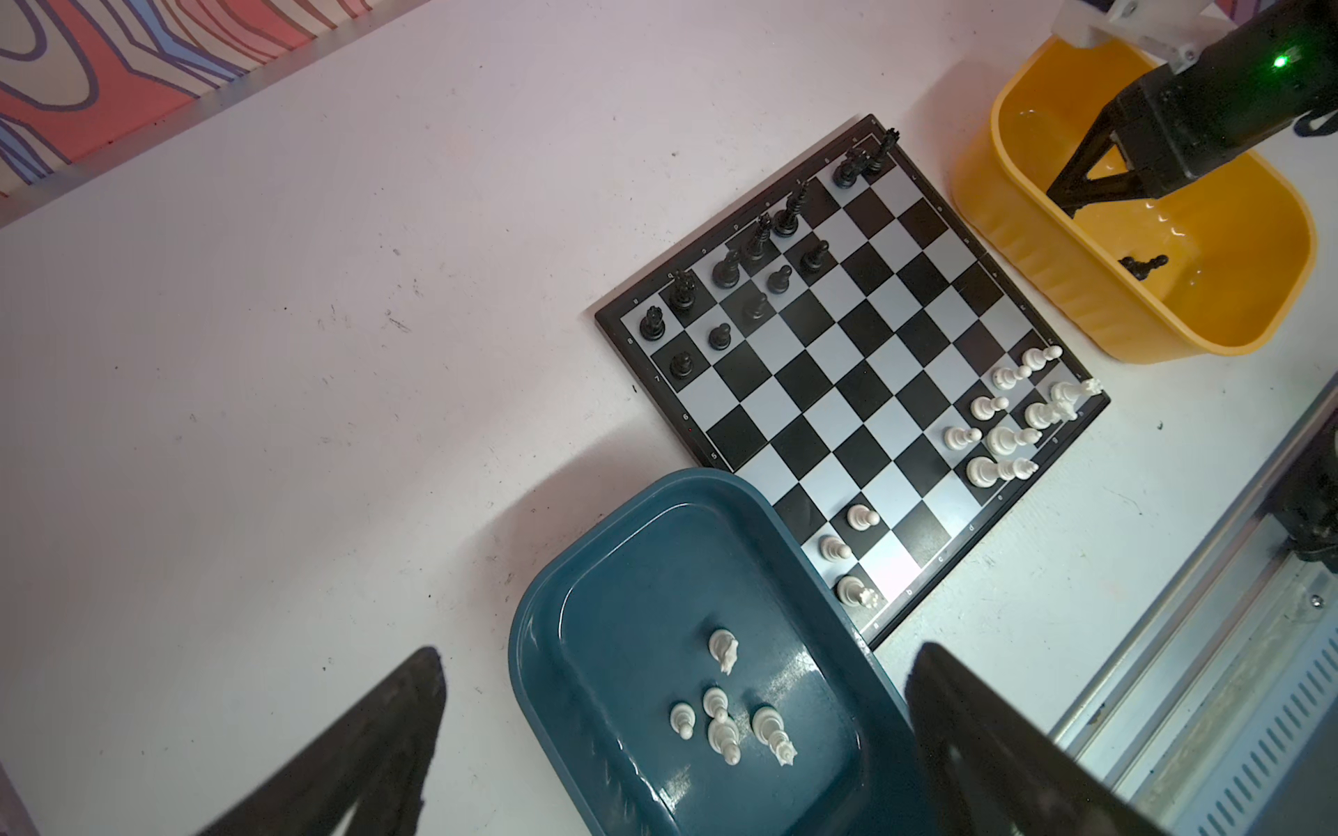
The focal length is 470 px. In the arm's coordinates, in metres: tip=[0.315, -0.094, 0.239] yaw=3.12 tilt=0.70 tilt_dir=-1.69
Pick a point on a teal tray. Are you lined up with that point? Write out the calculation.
Teal tray: pixel (636, 579)
Spot straight below the gripper: (639, 576)
Gap right in the image ≈ -0.002 m
Gap up in the image ≈ -0.002 m
Image right, in the arm's axes = (cos(yaw), sin(yaw)) = (cos(3.12), sin(3.12)) = (-1.000, 0.022)
Image up, in the arm's axes = (-sin(yaw), cos(yaw)) = (-0.022, -1.000)
Move = gap right × image right + gap up × image up = -0.002 × (-1.000, 0.022) + (-0.002) × (-0.022, -1.000) = (0.002, 0.002) m
Goal = tip + move = (0.315, -0.094) + (0.002, 0.002) = (0.317, -0.092) m
Length of the move = √(0.002² + 0.002²) = 0.003 m
Lined up (within 0.02 m)? 0.003 < 0.02, so yes
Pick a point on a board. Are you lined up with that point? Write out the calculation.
Board: pixel (854, 377)
Spot straight below the gripper: (639, 576)
Gap right in the image ≈ 0.155 m
Gap up in the image ≈ 0.127 m
Image right, in the arm's axes = (cos(yaw), sin(yaw)) = (cos(3.12), sin(3.12)) = (-1.000, 0.022)
Image up, in the arm's axes = (-sin(yaw), cos(yaw)) = (-0.022, -1.000)
Move = gap right × image right + gap up × image up = 0.155 × (-1.000, 0.022) + 0.127 × (-0.022, -1.000) = (-0.158, -0.124) m
Goal = tip + move = (0.315, -0.094) + (-0.158, -0.124) = (0.157, -0.218) m
Length of the move = √((-0.158)² + (-0.124)²) = 0.201 m
Lined up (within 0.02 m)? 0.201 ≥ 0.02, so no
